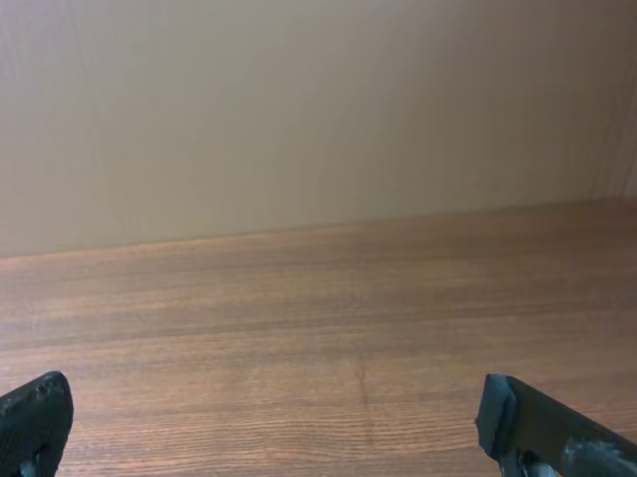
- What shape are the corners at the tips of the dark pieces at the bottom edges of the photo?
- Rounded
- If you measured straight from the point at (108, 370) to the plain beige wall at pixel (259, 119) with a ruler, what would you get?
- 14.0 inches
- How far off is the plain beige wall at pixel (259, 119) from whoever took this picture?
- 22.3 inches
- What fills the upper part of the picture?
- A plain beige wall or panel
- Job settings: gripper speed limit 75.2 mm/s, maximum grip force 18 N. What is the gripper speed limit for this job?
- 75.2 mm/s
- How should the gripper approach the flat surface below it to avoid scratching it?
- Lower it slowly and stop before the tips press or drag on the surface.
